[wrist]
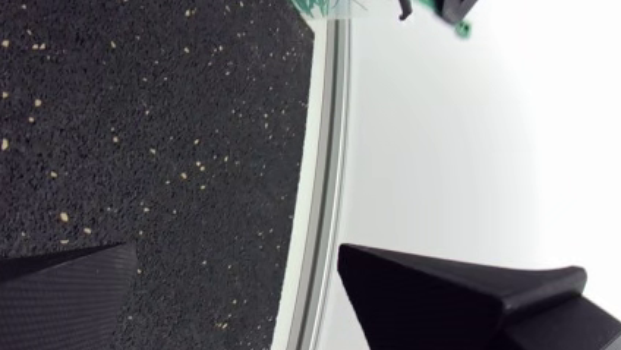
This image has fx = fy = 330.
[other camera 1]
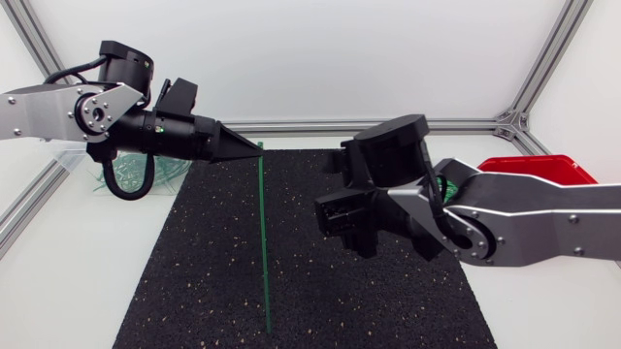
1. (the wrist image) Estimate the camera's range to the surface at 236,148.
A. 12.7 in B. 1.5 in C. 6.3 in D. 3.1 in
A.
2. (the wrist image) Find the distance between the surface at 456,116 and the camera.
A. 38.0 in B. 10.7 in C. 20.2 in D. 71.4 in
C.
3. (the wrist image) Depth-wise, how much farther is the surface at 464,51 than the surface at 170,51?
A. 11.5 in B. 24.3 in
A.
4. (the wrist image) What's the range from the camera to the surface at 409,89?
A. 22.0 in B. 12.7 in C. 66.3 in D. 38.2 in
A.
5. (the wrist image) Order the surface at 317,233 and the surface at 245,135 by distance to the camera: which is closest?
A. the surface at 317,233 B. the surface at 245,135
B.
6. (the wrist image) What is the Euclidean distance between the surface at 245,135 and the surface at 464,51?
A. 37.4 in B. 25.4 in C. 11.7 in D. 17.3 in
D.
